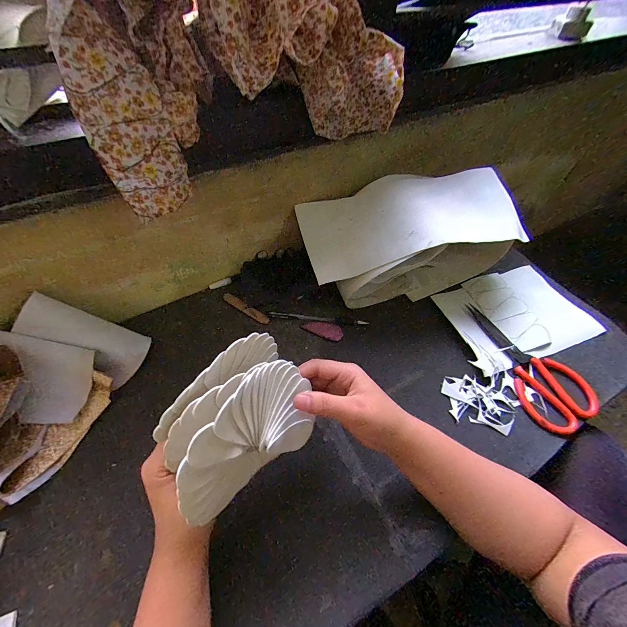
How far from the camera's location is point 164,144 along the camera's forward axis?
281 mm

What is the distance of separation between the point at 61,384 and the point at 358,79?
52.9cm

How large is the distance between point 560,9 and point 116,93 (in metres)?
0.724

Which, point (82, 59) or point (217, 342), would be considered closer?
point (82, 59)

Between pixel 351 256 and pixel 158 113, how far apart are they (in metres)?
0.281

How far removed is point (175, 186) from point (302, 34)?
185mm

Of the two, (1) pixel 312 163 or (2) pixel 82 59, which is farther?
(1) pixel 312 163

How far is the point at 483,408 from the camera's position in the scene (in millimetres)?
396

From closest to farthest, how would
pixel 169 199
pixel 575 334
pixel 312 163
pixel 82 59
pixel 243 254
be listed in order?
pixel 82 59 < pixel 169 199 < pixel 312 163 < pixel 243 254 < pixel 575 334

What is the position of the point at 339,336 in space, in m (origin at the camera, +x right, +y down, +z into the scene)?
(0.039, 0.035, 0.452)

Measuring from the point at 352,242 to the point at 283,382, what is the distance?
0.893 ft

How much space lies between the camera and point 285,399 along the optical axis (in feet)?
0.857

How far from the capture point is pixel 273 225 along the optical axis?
0.476m

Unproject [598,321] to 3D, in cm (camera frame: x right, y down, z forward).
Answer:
(46.6, 1.3, 48.5)

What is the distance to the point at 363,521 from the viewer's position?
335mm

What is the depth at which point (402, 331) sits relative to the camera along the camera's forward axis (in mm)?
460

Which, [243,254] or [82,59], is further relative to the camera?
[243,254]

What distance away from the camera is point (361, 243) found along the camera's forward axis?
44.9 centimetres

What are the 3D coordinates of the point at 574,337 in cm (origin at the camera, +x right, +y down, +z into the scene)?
(47.3, 4.3, 54.0)

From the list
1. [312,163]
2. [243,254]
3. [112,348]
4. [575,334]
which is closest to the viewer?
[112,348]

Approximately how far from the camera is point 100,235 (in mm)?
357

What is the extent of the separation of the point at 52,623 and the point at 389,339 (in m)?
0.466

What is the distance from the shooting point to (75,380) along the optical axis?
370mm
